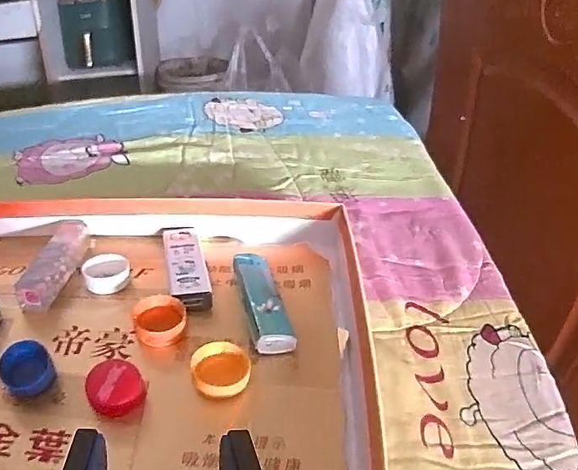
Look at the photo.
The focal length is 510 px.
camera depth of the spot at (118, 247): 35.1 cm.
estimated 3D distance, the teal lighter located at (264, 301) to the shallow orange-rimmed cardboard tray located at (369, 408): 9.1 cm.
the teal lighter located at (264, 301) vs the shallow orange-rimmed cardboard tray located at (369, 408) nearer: The shallow orange-rimmed cardboard tray.
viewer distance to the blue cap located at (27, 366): 23.7 cm.
